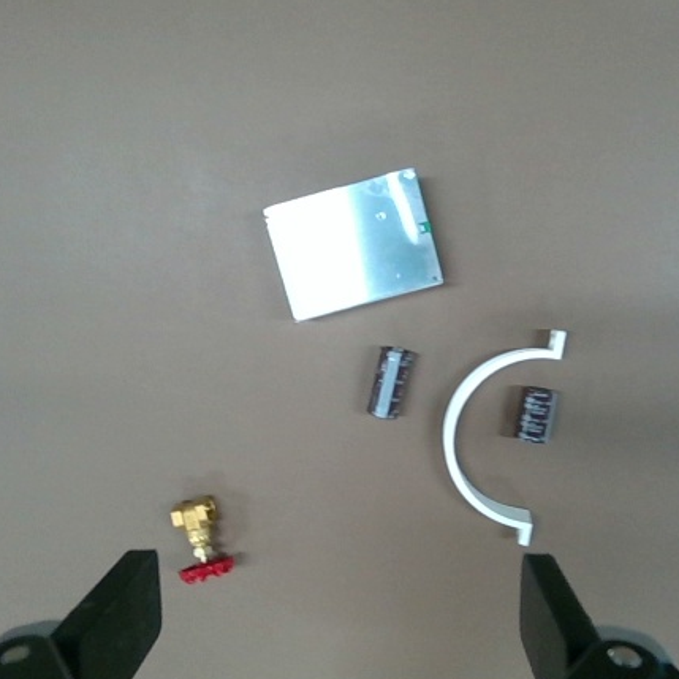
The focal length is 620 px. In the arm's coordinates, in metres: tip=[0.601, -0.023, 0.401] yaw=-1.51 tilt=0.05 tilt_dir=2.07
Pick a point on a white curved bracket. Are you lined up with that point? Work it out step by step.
White curved bracket: at (516, 518)
Where the gripper would land: (387, 378)
Gap right in the image ≈ 0.116 m
Gap up in the image ≈ -0.134 m
Image right, in the arm's axes = (cos(yaw), sin(yaw)) = (cos(-1.51), sin(-1.51)) = (0.061, -0.998)
Image up, in the arm's axes = (-sin(yaw), cos(yaw)) = (0.998, 0.061)
Move = gap right × image right + gap up × image up = 0.116 × (0.061, -0.998) + (-0.134) × (0.998, 0.061) = (-0.127, -0.124) m
Target = tip + move = (0.601, -0.023) + (-0.127, -0.124) = (0.474, -0.147) m
Distance to move = √((-0.127)² + (-0.124)²) = 0.177 m
Lined up (within 0.02 m)? 0.177 ≥ 0.02, so no
